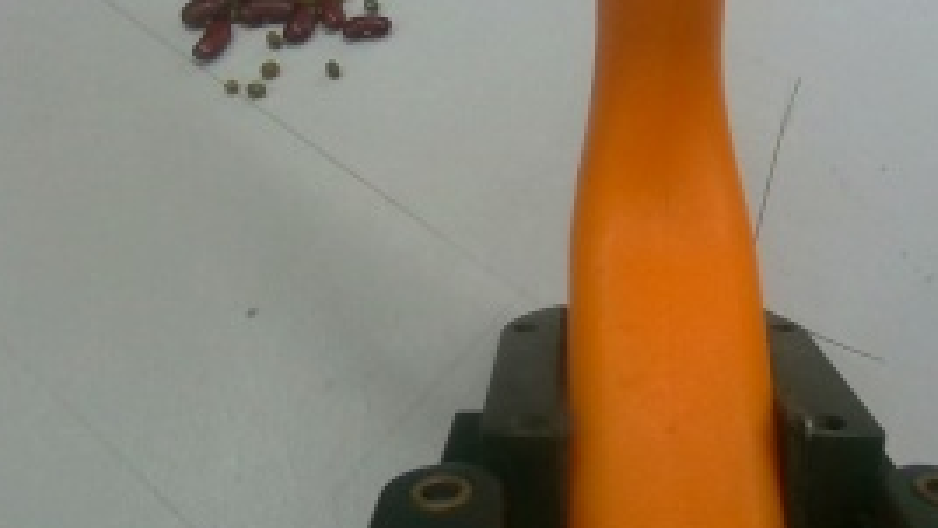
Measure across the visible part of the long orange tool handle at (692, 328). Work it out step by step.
Real span ≈ 2.3 cm
Opposite edges: (569, 332), (765, 326)
Apparent span = √((765 - 569)² + (332 - 326)²) = 196 px
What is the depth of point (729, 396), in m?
0.08
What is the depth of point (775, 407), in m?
0.09
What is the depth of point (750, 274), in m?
0.10
